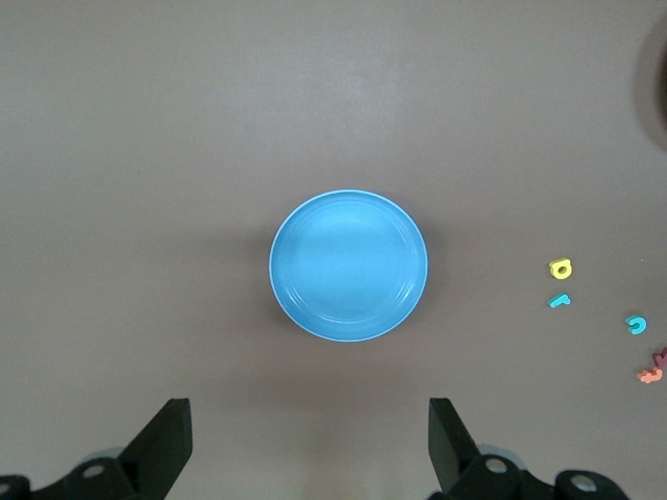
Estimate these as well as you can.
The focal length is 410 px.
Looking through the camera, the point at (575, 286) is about 53.9 centimeters away.
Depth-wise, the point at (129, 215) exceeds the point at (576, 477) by 41.4 centimeters.
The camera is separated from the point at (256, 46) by 46.6 centimeters.
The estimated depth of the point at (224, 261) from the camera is 52.7 centimeters.
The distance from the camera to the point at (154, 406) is 57.6 centimeters.
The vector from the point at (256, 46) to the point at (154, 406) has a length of 50.3 centimeters.
